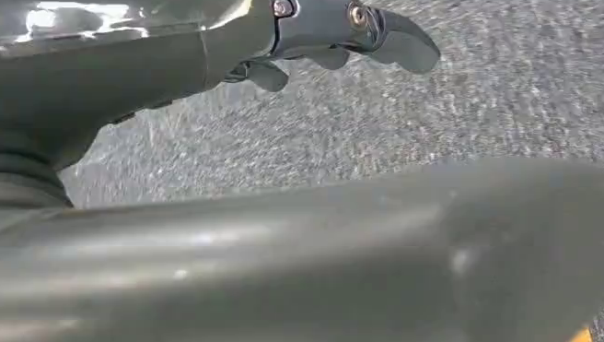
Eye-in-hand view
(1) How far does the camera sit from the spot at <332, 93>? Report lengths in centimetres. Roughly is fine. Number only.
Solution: 56
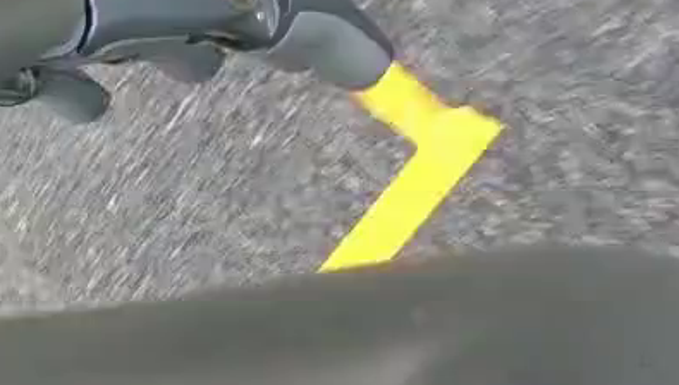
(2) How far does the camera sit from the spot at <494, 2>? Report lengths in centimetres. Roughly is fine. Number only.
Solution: 51
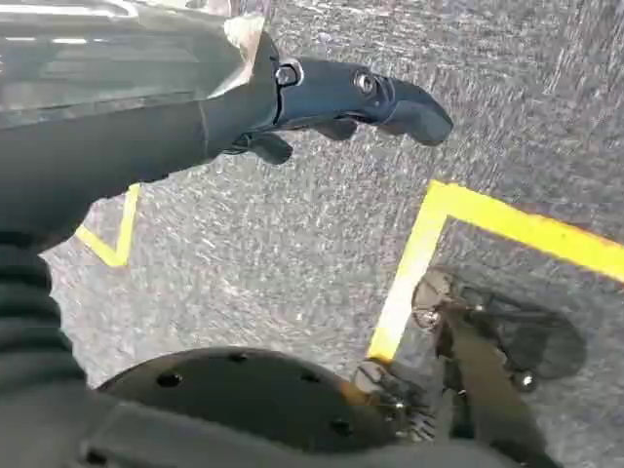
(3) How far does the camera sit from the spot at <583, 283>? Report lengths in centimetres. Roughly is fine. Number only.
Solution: 41
